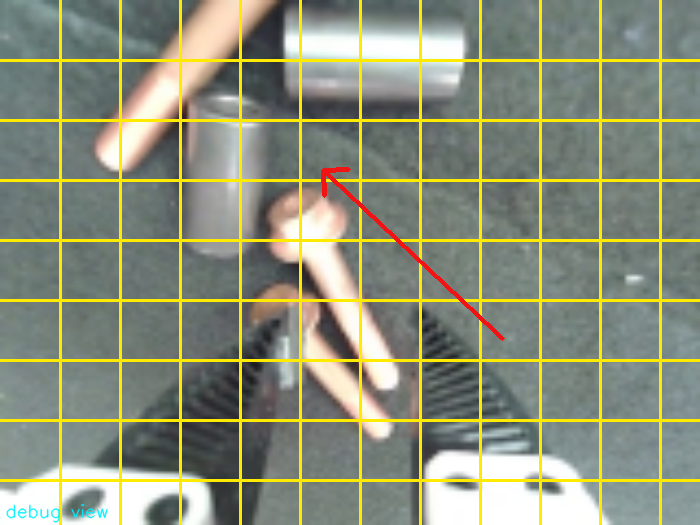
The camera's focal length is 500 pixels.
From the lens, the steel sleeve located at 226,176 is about twelve centimetres away.
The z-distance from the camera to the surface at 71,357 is seventeen centimetres.
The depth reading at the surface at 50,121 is twelve centimetres.
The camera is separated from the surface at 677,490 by seventeen centimetres.
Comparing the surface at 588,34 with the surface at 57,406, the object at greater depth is the surface at 57,406.
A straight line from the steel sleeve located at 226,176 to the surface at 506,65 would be seven centimetres long.
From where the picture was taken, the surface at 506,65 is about eleven centimetres away.
